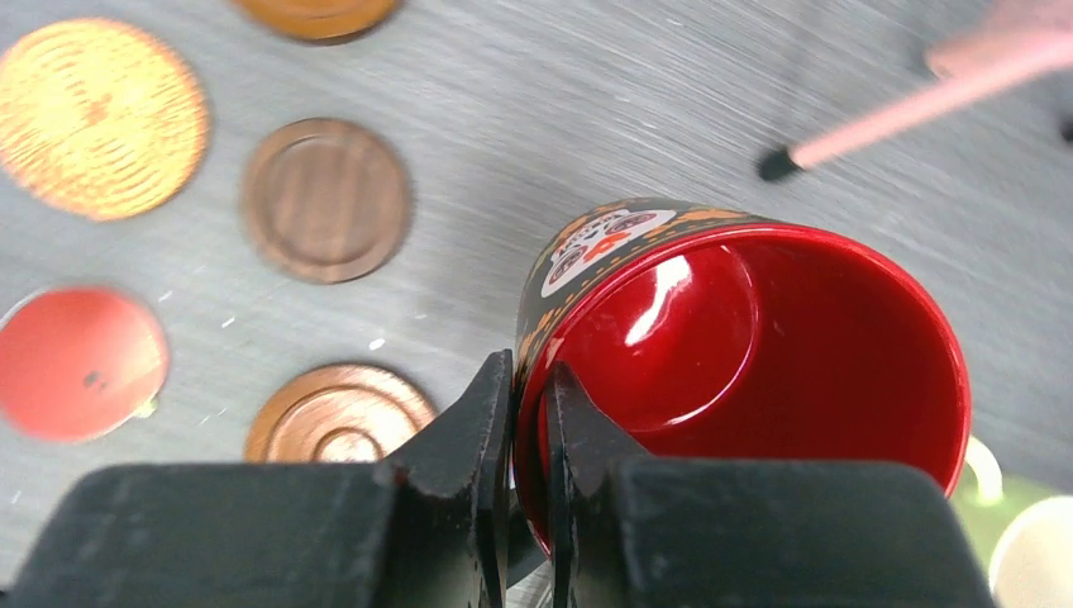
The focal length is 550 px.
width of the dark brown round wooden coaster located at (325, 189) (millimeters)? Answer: Somewhere near 88 millimeters.
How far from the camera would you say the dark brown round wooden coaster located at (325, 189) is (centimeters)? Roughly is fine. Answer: That's 30 centimeters.
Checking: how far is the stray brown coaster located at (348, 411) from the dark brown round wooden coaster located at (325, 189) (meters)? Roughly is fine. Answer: It comes to 0.12 meters.
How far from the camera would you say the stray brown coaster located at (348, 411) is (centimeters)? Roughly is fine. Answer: About 30 centimeters.
